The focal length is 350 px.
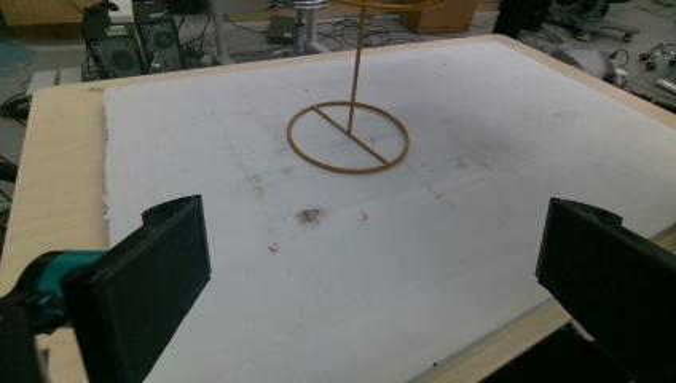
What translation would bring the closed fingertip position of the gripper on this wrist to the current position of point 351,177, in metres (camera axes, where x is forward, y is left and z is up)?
(0.286, -0.006, 0.023)

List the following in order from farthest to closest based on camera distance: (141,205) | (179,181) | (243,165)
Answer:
(243,165), (179,181), (141,205)

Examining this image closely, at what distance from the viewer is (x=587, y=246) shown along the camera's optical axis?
0.252 feet

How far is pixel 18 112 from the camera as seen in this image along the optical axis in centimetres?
148.5

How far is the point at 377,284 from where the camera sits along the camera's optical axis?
11.87 inches

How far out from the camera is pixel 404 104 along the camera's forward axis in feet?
1.754

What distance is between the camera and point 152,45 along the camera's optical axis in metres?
1.574

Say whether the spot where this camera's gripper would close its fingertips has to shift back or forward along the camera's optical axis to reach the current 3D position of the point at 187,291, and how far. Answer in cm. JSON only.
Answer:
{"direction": "back", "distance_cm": 3.5}

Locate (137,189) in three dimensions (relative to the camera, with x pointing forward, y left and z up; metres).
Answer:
(0.359, 0.209, 0.003)

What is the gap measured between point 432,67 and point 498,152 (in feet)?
0.856

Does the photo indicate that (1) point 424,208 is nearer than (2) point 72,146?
Yes

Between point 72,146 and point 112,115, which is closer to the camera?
point 72,146

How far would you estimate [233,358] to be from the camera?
0.248m

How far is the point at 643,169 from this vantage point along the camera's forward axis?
1.525 feet

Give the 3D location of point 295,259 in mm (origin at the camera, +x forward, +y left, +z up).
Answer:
(313, 39, -61)

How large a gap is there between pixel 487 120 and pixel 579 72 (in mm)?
352

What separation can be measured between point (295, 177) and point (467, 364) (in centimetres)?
24.5

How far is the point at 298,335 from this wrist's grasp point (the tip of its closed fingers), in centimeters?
18.6

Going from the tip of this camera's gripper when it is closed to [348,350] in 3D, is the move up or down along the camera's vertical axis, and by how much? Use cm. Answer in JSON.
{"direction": "down", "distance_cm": 11.1}

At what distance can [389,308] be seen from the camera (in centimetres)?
28.6

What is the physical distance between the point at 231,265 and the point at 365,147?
224mm

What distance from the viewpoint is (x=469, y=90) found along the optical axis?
59.1cm

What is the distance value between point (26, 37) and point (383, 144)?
2.665 m

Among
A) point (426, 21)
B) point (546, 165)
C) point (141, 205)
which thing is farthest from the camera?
point (426, 21)

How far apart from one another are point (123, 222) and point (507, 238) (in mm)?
379

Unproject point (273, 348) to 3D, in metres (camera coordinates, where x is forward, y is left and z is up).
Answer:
(0.256, 0.048, -0.116)

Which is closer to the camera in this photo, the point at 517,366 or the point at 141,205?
the point at 517,366
